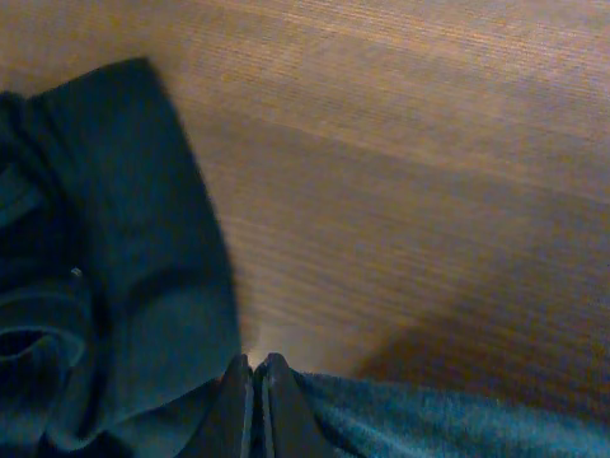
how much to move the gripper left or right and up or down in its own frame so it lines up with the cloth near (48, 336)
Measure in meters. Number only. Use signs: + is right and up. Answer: (-0.097, -0.053)
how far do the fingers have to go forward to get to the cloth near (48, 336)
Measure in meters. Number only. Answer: 0.075
